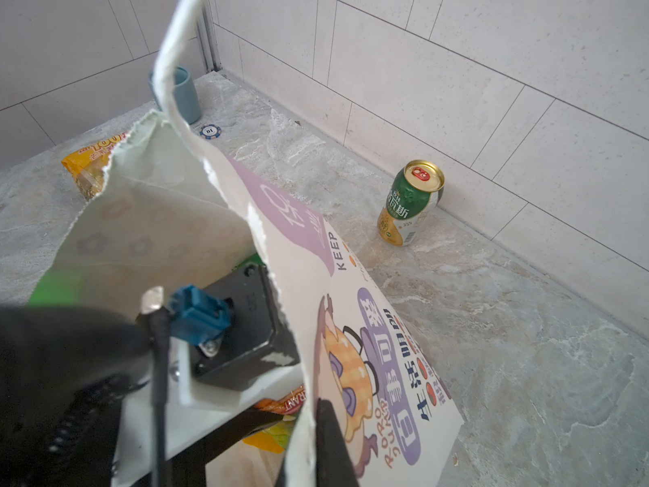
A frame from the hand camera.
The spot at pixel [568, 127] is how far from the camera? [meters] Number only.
0.355
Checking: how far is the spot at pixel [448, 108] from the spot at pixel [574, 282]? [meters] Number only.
0.329
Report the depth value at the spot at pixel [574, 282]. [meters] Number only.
0.449
